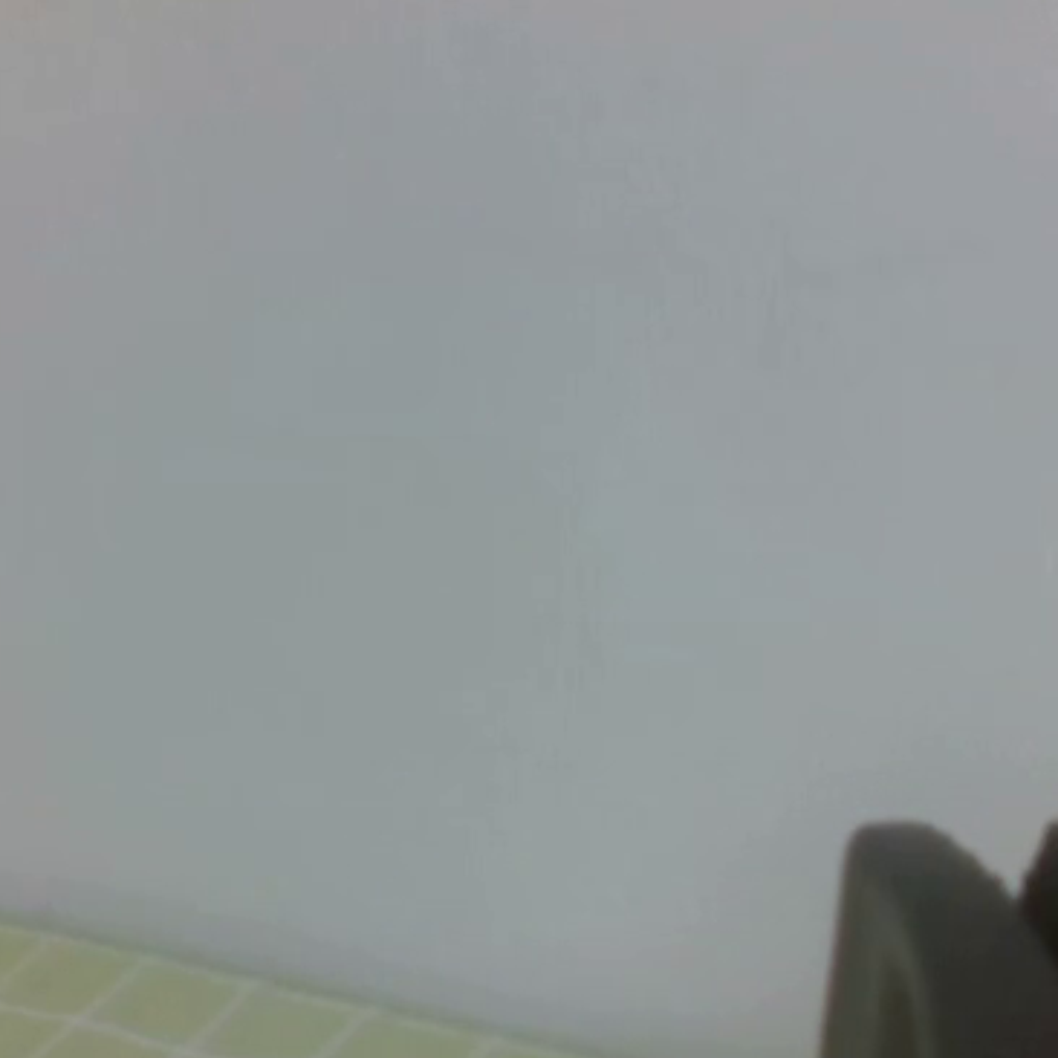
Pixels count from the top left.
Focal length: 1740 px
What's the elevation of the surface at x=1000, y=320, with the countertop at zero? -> 8.5 inches
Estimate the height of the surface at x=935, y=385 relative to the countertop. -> 7.9 inches
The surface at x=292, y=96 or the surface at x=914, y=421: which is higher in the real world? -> The surface at x=292, y=96
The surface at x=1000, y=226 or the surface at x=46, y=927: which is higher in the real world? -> The surface at x=1000, y=226
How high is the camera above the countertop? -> 11.6 inches
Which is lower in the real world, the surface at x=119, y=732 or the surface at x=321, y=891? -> The surface at x=321, y=891
